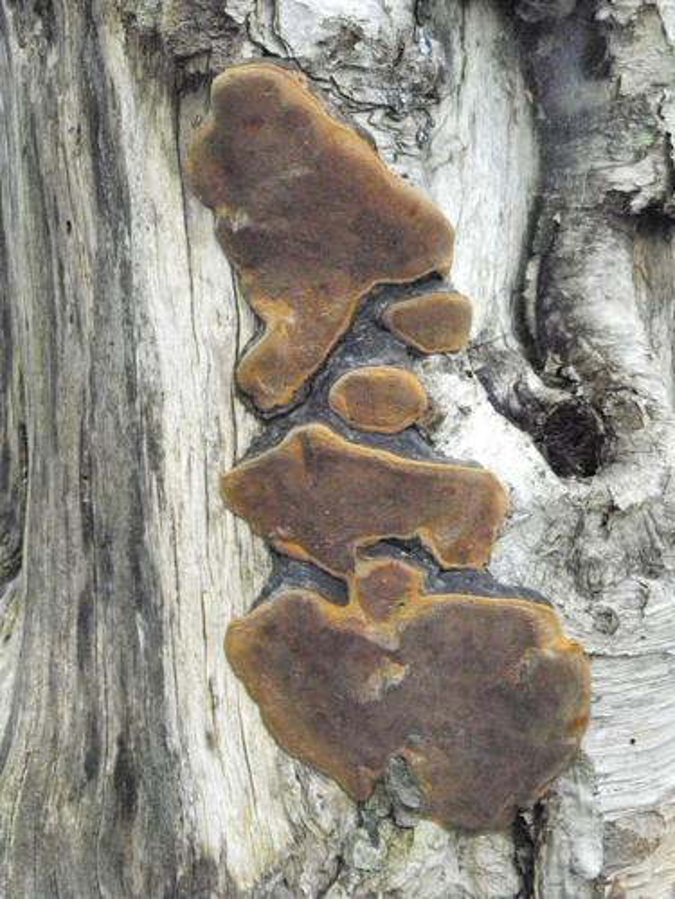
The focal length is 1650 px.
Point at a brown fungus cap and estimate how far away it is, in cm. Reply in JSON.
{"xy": [418, 689], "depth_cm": 40.4}
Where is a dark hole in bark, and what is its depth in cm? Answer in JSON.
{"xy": [575, 439], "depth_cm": 43.9}
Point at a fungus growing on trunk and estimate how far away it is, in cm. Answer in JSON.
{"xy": [355, 498], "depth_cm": 39.7}
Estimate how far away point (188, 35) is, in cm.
40.3
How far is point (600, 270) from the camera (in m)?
0.452
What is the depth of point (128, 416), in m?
0.427
